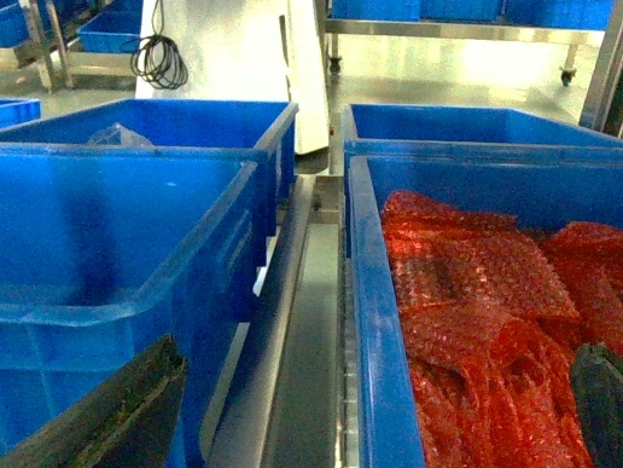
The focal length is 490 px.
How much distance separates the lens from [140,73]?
1.202m

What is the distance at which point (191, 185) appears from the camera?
1.709ft

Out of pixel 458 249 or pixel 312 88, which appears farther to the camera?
pixel 312 88

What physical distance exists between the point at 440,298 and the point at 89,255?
1.296 feet

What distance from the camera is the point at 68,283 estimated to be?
57.1 cm

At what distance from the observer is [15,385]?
22.4 centimetres

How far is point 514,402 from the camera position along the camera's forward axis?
0.256m

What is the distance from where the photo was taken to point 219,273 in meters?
0.341

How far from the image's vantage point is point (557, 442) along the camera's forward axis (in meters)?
0.233

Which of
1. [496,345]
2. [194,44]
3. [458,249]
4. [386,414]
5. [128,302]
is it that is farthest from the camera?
[194,44]

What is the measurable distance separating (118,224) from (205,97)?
784 millimetres

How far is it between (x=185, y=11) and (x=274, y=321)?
100.4 cm

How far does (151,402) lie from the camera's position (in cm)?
8.3

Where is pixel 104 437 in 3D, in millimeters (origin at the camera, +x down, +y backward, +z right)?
(31, -74, -31)

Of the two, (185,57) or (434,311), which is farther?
(185,57)

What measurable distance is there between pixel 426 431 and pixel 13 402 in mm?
201

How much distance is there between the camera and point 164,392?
0.087 m

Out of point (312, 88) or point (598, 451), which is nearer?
point (598, 451)

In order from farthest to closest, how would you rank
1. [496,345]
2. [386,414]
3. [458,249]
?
[458,249]
[496,345]
[386,414]

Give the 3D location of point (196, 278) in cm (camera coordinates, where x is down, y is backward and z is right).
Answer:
(2.7, -29.3, -6.8)

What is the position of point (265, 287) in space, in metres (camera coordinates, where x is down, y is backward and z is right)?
(0.059, -0.542, -0.051)

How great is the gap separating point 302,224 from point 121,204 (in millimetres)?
276

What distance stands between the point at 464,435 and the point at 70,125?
2.410ft
